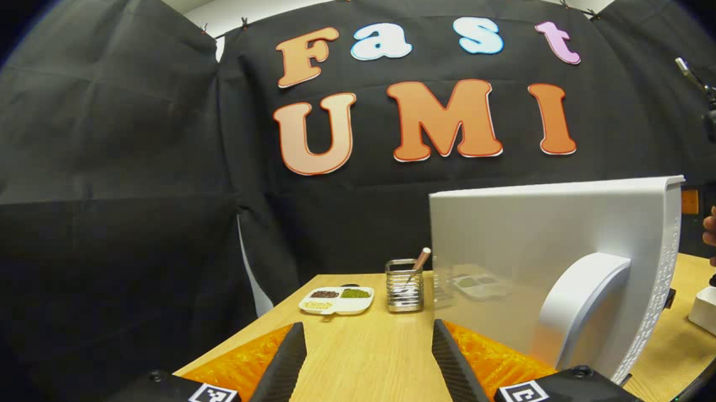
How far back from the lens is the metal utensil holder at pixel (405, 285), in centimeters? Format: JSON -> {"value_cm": 52.1}
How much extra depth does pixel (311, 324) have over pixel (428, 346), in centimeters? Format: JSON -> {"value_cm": 11.0}
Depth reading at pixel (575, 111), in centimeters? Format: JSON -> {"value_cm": 68.6}
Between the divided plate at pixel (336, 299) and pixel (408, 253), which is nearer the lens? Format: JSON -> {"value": "divided plate at pixel (336, 299)"}
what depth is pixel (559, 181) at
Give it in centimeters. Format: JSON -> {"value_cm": 72.1}
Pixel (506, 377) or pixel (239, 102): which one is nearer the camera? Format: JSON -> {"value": "pixel (506, 377)"}
